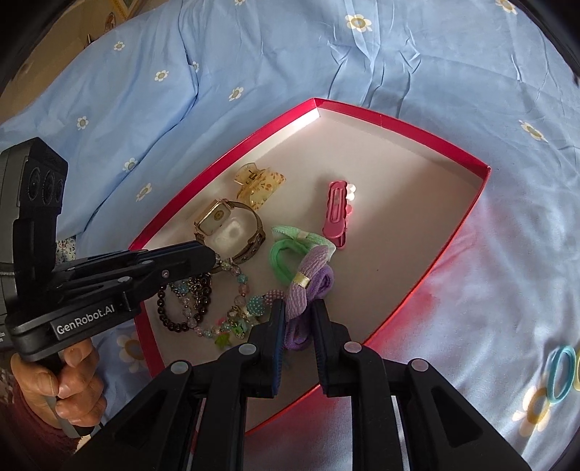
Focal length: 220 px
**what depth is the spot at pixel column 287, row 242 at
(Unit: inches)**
5.7

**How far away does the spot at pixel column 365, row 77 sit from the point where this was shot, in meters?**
0.279

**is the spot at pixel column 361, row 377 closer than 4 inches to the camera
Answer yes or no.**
Yes.

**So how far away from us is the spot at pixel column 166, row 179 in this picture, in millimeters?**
330

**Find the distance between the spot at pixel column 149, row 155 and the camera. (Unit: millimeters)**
460

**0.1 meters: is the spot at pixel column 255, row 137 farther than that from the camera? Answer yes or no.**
Yes.

